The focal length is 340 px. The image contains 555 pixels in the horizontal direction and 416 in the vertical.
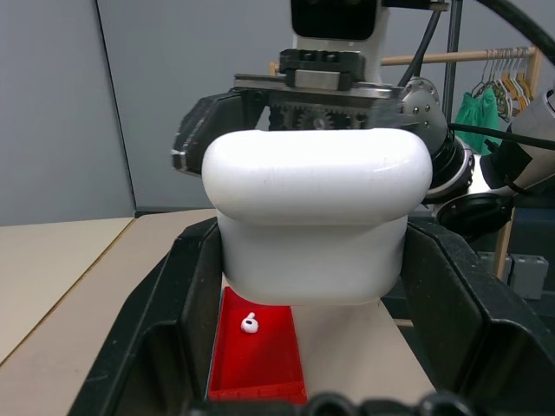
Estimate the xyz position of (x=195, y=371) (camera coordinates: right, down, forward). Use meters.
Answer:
(-0.016, 0.031, 0.066)

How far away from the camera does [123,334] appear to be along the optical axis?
0.195 ft

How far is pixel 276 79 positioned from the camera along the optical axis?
5.84 inches

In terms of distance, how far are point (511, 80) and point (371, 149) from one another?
1138 mm

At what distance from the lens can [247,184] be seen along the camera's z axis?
0.236ft

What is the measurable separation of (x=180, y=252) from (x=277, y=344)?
26.6cm

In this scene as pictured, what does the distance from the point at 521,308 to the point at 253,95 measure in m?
0.121

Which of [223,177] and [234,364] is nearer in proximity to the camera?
[223,177]

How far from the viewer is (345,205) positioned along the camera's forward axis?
7.3cm

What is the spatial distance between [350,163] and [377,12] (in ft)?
0.350

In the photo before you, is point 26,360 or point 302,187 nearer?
point 302,187

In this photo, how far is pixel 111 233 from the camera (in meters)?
0.626

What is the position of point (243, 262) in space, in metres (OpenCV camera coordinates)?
(-0.009, 0.014, 0.090)

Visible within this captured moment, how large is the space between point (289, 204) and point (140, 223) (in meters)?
0.657

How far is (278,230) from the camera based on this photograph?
85 millimetres

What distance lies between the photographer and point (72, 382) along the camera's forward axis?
30.0 centimetres

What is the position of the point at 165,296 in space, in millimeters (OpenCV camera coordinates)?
(-21, 16, 64)

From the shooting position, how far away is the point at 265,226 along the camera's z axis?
8.4cm

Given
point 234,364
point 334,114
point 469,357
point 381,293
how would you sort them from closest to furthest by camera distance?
point 469,357, point 381,293, point 334,114, point 234,364

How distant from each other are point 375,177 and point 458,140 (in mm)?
283

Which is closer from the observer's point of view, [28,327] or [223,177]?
[223,177]

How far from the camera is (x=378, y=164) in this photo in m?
0.071

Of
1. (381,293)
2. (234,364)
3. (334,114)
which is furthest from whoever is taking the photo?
(234,364)
